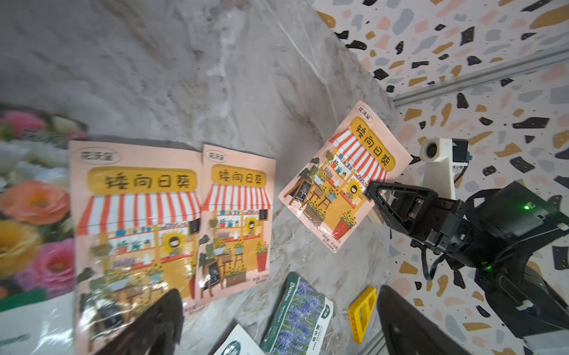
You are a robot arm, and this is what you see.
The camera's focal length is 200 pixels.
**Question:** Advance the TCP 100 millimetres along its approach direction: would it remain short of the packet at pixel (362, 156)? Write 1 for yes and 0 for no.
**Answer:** 1

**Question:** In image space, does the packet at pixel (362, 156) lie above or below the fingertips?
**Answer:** Above.

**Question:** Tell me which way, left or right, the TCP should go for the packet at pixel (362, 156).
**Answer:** Right.

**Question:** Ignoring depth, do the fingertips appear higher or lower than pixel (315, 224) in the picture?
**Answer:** Lower.

